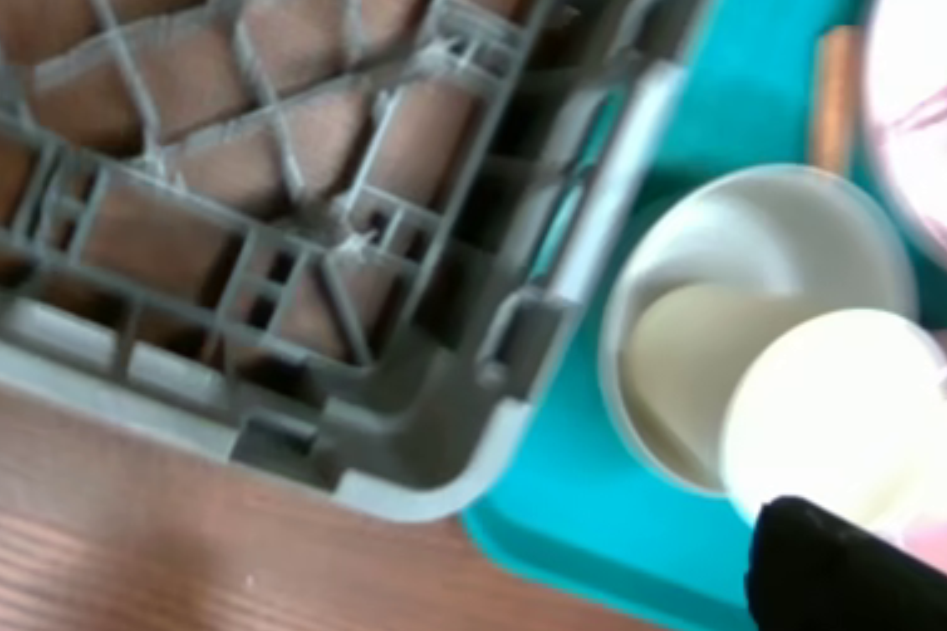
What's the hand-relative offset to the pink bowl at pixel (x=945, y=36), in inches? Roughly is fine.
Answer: right by 9 in, up by 0 in, forward by 10 in
